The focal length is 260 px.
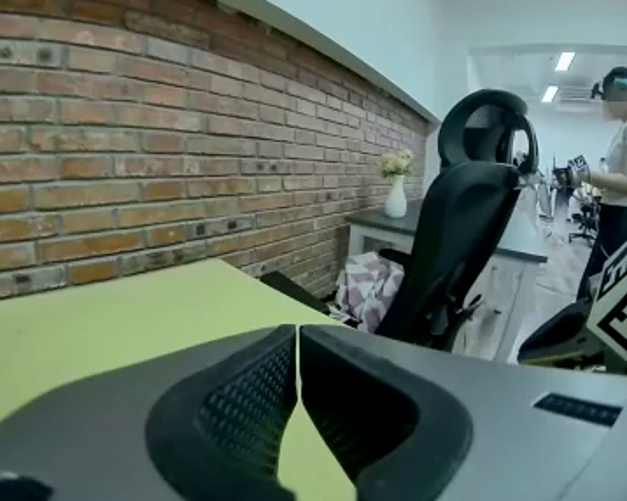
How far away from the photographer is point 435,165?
7.011 ft

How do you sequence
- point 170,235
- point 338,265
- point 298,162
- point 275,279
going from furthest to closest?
point 338,265 > point 298,162 > point 275,279 > point 170,235

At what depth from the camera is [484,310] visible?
182.6 cm

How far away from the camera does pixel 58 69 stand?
11.96 inches

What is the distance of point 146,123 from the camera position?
19.25 inches

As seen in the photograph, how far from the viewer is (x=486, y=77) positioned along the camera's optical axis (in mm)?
2139

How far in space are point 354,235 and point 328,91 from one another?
2.084 feet

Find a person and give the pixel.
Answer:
(624, 156)

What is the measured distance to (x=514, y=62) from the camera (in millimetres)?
2022

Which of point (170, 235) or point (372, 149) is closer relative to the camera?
point (170, 235)

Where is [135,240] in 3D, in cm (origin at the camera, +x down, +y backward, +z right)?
(-0.9, -55.3, -42.0)

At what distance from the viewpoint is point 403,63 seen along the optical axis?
3.899 feet

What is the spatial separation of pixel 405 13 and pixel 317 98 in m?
0.951

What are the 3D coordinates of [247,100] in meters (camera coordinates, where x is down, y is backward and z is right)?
(-0.441, -0.683, -0.193)

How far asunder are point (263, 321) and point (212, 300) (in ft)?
0.342

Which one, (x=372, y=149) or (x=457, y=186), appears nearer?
(x=457, y=186)

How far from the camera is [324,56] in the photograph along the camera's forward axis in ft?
2.894

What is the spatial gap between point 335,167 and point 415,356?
43.30 inches
